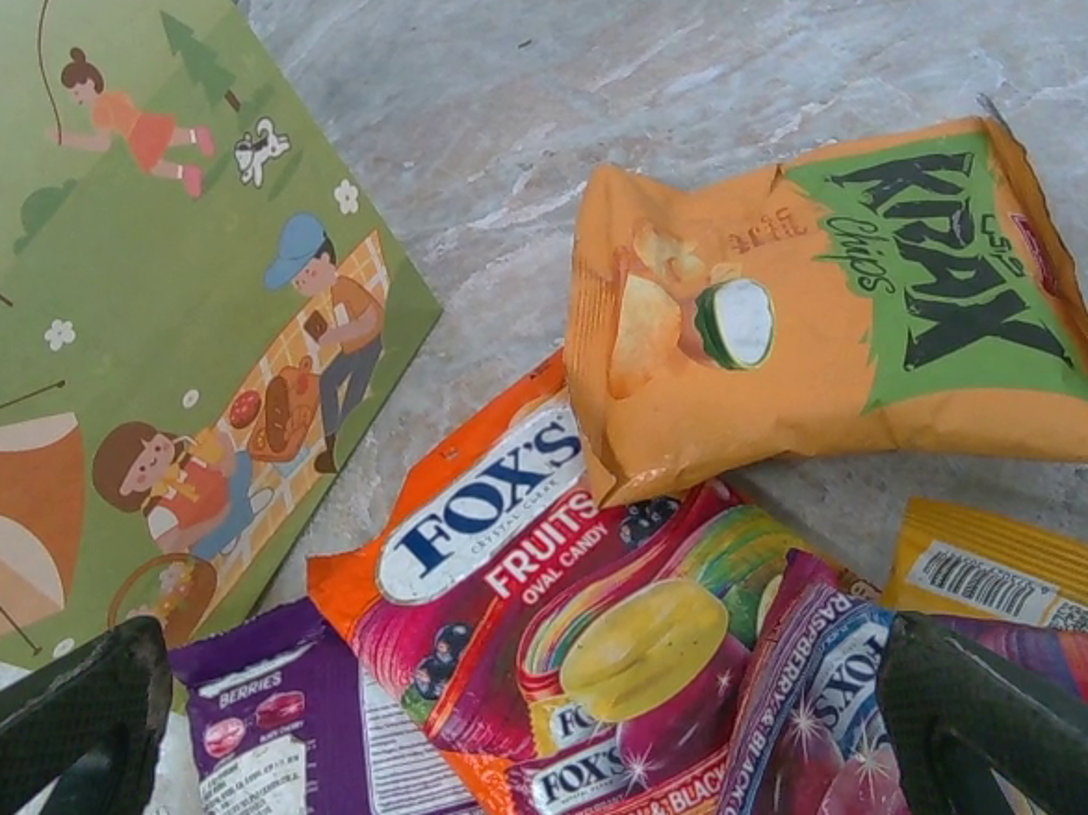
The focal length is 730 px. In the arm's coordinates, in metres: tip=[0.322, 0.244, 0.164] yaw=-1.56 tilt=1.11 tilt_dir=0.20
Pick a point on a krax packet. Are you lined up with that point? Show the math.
Krax packet: at (819, 314)
Going straight down, the gripper lands at: (684, 778)
Error right in the picture ≈ 0.061 m
Error up in the picture ≈ 0.126 m
Picture right, in the arm's axes = (cos(yaw), sin(yaw)) = (cos(-1.56), sin(-1.56)) = (0.011, -1.000)
Picture up, in the arm's axes = (-sin(yaw), cos(yaw)) = (1.000, 0.011)
Move = error right × picture right + error up × picture up = 0.061 × (0.011, -1.000) + 0.126 × (1.000, 0.011) = (0.127, -0.060) m
New position = tip + move = (0.322, 0.244) + (0.127, -0.060) = (0.449, 0.184) m
Distance to move = √(0.127² + (-0.060)²) = 0.140 m
Lined up (within 0.02 m)? 0.140 ≥ 0.02, so no
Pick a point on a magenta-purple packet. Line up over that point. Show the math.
Magenta-purple packet: at (838, 704)
Going straight down, the gripper lands at: (684, 778)
Error right in the picture ≈ 0.040 m
Error up in the picture ≈ 0.009 m
Picture right, in the arm's axes = (cos(yaw), sin(yaw)) = (cos(-1.56), sin(-1.56)) = (0.011, -1.000)
Picture up, in the arm's axes = (-sin(yaw), cos(yaw)) = (1.000, 0.011)
Move = error right × picture right + error up × picture up = 0.040 × (0.011, -1.000) + 0.009 × (1.000, 0.011) = (0.009, -0.040) m
New position = tip + move = (0.322, 0.244) + (0.009, -0.040) = (0.331, 0.204) m
Distance to move = √(0.009² + (-0.040)²) = 0.041 m
Lined up to begin with (within 0.02 m)? 0.041 ≥ 0.02, so no
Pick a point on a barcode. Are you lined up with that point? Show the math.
Barcode: at (996, 574)
Going straight down, the gripper lands at: (684, 778)
Error right in the picture ≈ 0.087 m
Error up in the picture ≈ 0.045 m
Picture right, in the arm's axes = (cos(yaw), sin(yaw)) = (cos(-1.56), sin(-1.56)) = (0.011, -1.000)
Picture up, in the arm's axes = (-sin(yaw), cos(yaw)) = (1.000, 0.011)
Move = error right × picture right + error up × picture up = 0.087 × (0.011, -1.000) + 0.045 × (1.000, 0.011) = (0.046, -0.087) m
New position = tip + move = (0.322, 0.244) + (0.046, -0.087) = (0.368, 0.157) m
Distance to move = √(0.046² + (-0.087)²) = 0.098 m
Lined up (within 0.02 m)? 0.098 ≥ 0.02, so no
